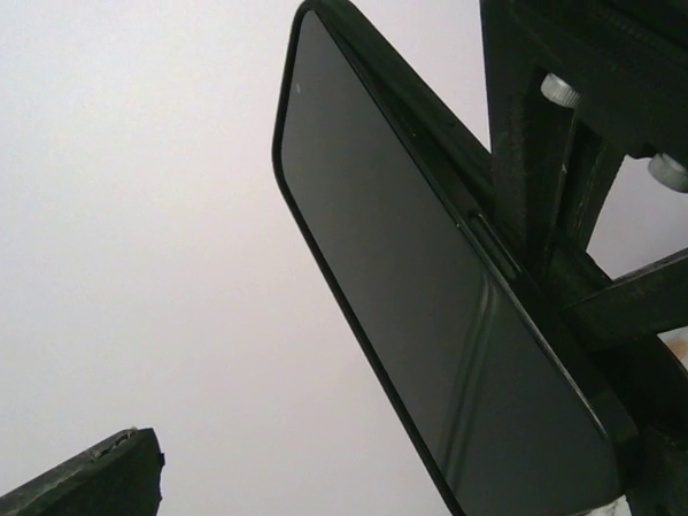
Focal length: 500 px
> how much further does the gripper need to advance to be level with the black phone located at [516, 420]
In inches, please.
0.6 in
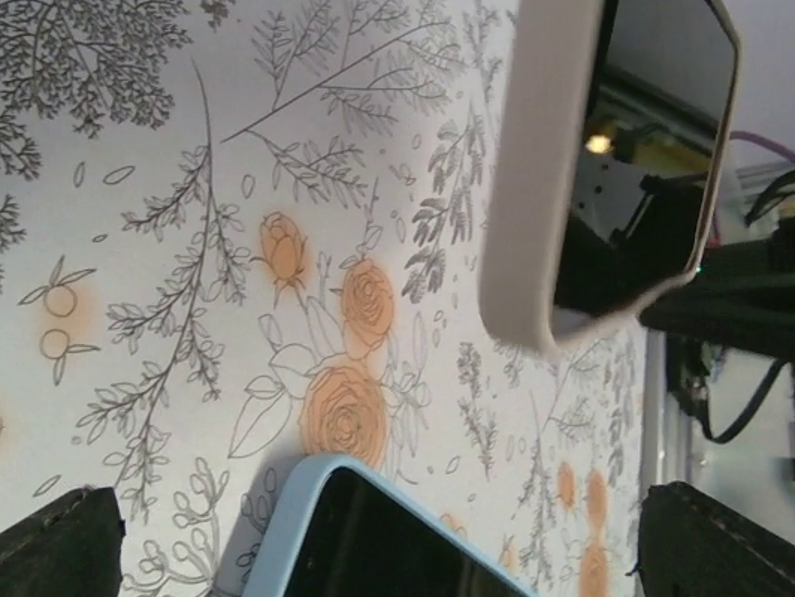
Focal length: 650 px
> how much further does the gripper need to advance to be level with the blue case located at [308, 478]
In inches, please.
2.4 in
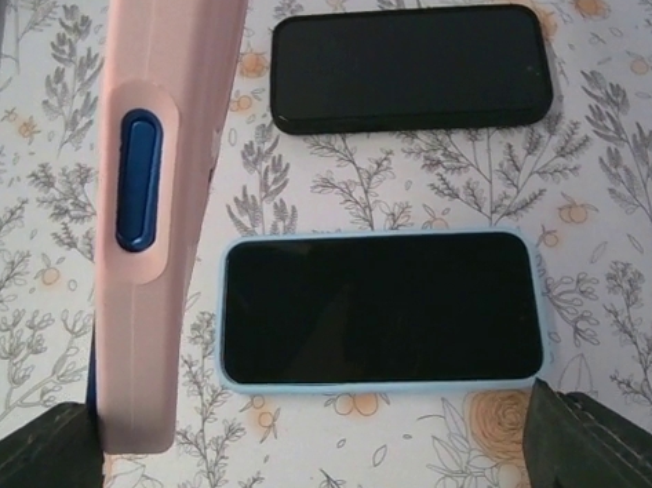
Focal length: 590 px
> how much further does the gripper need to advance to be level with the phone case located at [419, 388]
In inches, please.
5.3 in
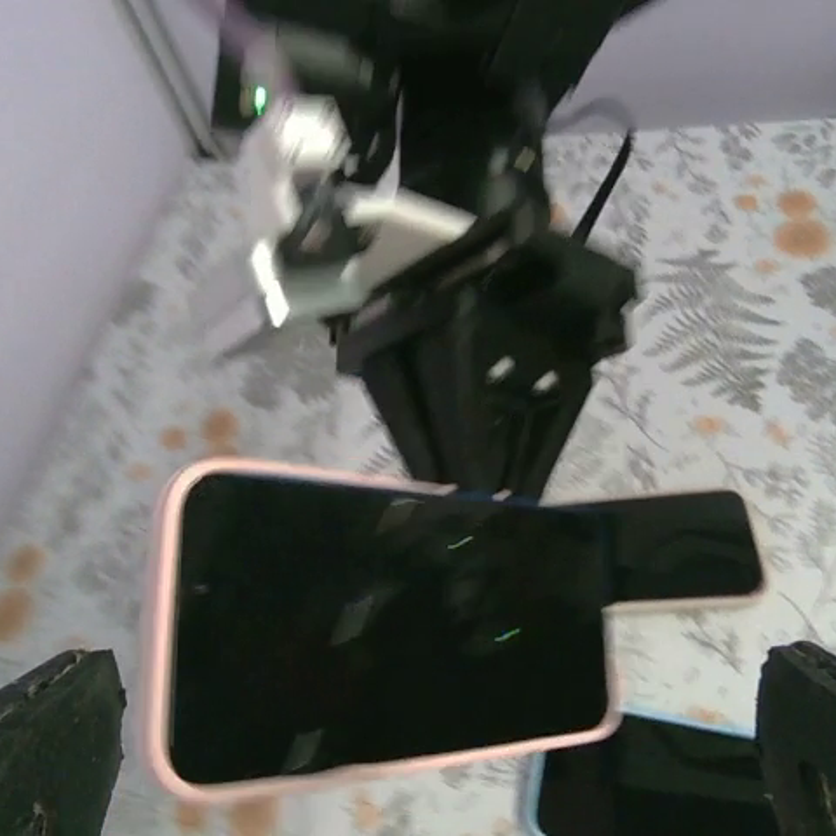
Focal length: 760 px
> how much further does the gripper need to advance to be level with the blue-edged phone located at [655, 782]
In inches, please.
7.9 in
